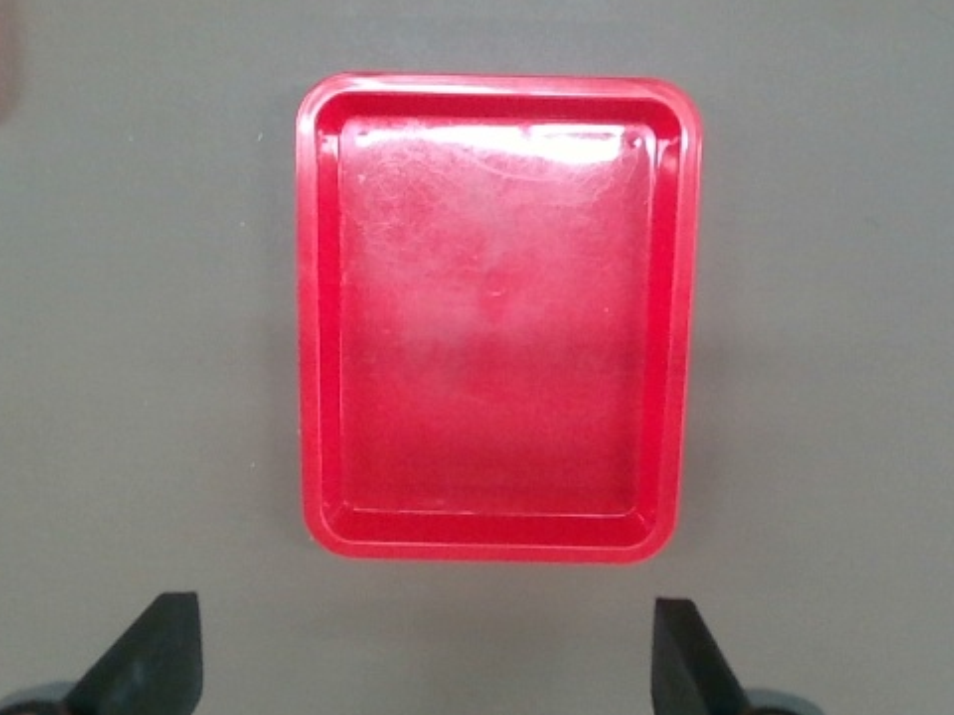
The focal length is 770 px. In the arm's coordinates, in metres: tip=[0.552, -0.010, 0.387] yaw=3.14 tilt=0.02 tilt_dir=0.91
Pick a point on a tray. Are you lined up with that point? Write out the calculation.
Tray: pixel (495, 322)
Where the gripper would land: (473, 345)
Error right in the picture ~ 0.016 m
Error up in the picture ~ 0.016 m
Picture right, in the arm's axes = (cos(yaw), sin(yaw)) = (cos(3.14), sin(3.14)) = (-1.000, 0.002)
Picture up, in the arm's axes = (-sin(yaw), cos(yaw)) = (-0.002, -1.000)
Move = error right * picture right + error up * picture up = 0.016 * (-1.000, 0.002) + 0.016 * (-0.002, -1.000) = (-0.016, -0.016) m
Goal = tip + move = (0.552, -0.010) + (-0.016, -0.016) = (0.536, -0.026) m
Distance to move = sqrt((-0.016)**2 + (-0.016)**2) = 0.023 m
Lined up (within 0.02 m)? 0.023 >= 0.02, so no
